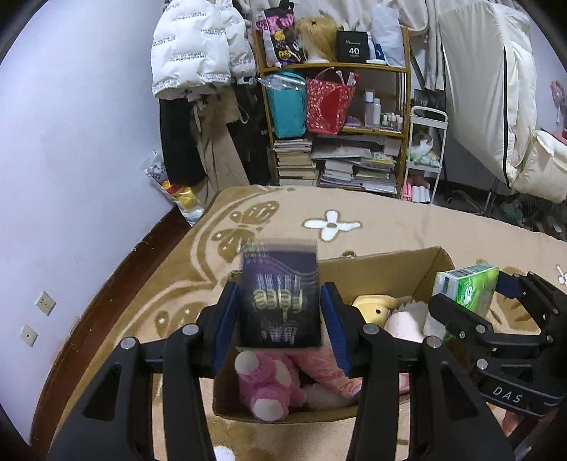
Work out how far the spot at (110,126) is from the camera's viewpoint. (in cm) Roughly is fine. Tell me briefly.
71 centimeters, roughly.
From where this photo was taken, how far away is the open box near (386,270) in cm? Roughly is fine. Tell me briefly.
That's 22 centimeters.
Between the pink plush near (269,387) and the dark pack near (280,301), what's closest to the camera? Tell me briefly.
Pretty sure it's the dark pack.
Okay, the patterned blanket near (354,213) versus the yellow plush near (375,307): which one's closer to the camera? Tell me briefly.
The yellow plush, it seems.
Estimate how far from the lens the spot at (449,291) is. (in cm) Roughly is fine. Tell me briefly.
Close to 12 centimeters.
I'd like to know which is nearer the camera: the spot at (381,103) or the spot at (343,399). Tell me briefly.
The spot at (343,399) is nearer the lens.
